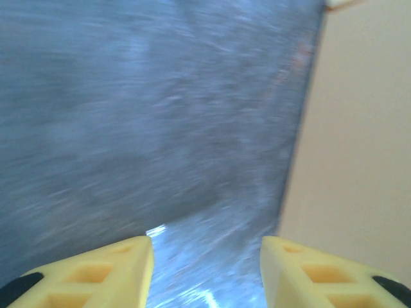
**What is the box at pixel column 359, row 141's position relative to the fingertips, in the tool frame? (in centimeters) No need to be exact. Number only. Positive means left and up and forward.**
-6, +3, +3

